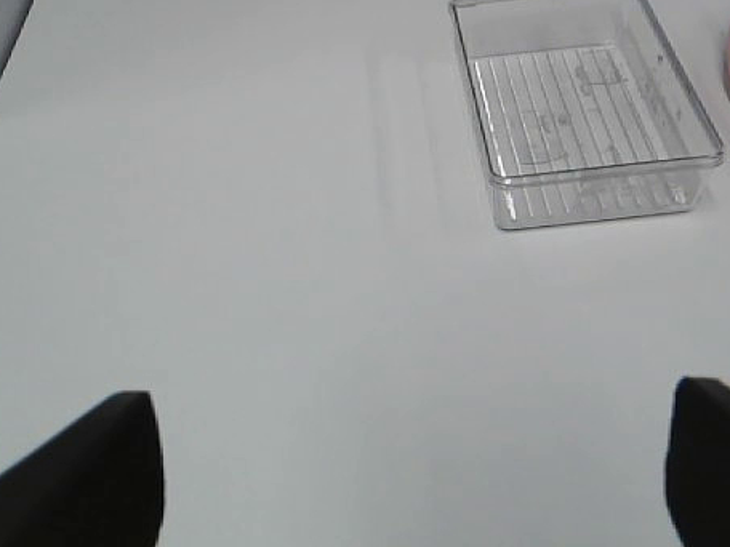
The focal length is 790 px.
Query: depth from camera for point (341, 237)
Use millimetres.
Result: Approximately 479 mm
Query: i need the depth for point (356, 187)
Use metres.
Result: Approximately 0.504 m
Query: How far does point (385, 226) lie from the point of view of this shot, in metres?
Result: Approximately 0.482 m
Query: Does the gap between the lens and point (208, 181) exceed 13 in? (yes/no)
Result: Yes
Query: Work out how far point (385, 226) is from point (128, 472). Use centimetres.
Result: Approximately 37.8 cm
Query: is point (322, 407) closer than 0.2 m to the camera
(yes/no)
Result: No
